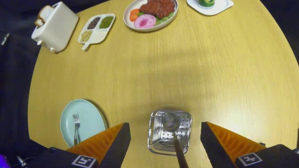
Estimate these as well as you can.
Question: Estimate the distance from the camera to the point at (239, 155). Roughly is fine.
Answer: 3 inches

Question: Looking at this photo, is the point at (129, 13) farther from the camera than the wooden table located at (225, 73)?
Answer: Yes

Question: Which is closer: the point at (46, 55), the point at (255, 67)?
Answer: The point at (255, 67)

Question: Please compare the point at (202, 43) and the point at (232, 105) and say which is nearer to the camera.
Answer: The point at (232, 105)

Question: depth from camera for the point at (229, 7)
Roughly is fine.
Answer: 15 inches

Question: Give an estimate of the distance between the wooden table located at (225, 73) and the point at (129, 13). Roughly is fine.
Answer: 17 inches

